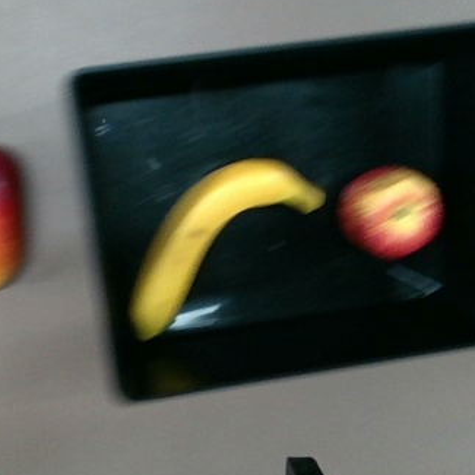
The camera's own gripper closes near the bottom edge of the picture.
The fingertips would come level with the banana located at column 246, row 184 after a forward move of 30.0 centimeters.
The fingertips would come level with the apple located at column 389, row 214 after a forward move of 28.4 centimeters.
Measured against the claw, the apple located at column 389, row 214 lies right.
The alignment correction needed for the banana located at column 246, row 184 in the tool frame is 8.0 centimeters right and 9.5 centimeters up.
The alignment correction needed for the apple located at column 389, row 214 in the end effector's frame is 19.0 centimeters right and 7.2 centimeters up.
